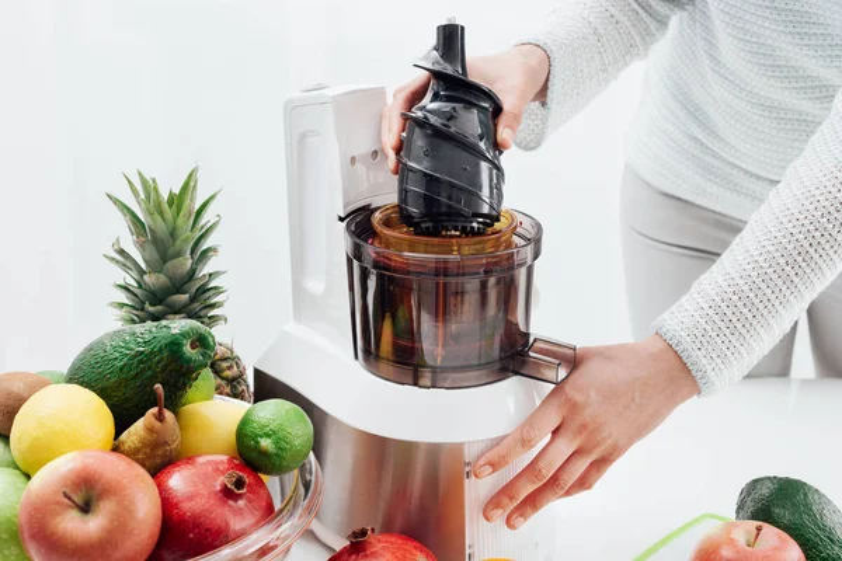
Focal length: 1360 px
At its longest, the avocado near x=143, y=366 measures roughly 11 centimetres.
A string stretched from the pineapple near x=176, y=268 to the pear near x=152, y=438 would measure 33 centimetres.
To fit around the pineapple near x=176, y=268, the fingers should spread 11 centimetres.
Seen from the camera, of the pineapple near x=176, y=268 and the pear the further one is the pineapple.
